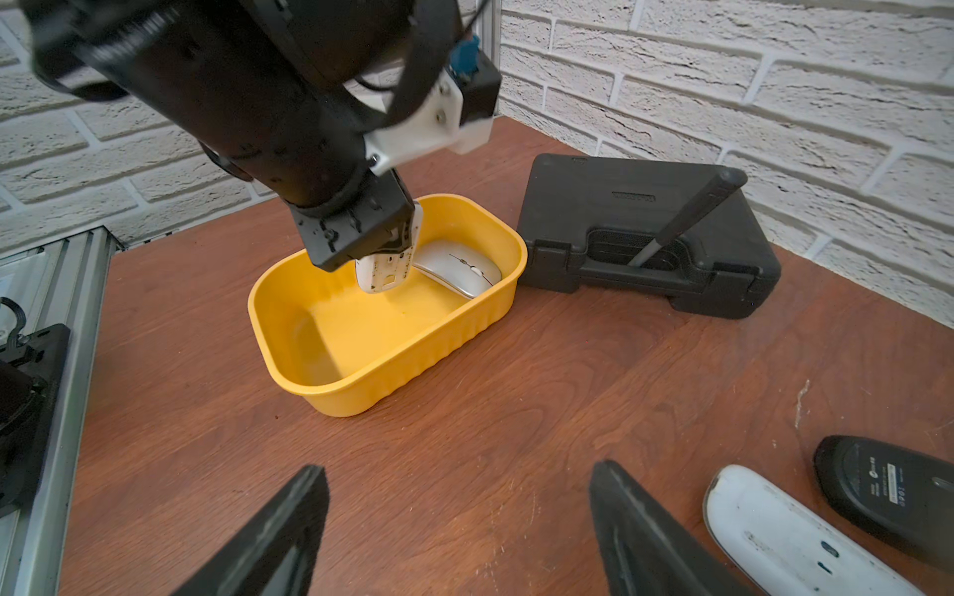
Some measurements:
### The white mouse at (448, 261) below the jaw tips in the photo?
No

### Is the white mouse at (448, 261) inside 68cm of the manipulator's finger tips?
Yes

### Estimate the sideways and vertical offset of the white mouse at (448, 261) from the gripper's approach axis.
Left: 1.6cm, then down: 4.5cm

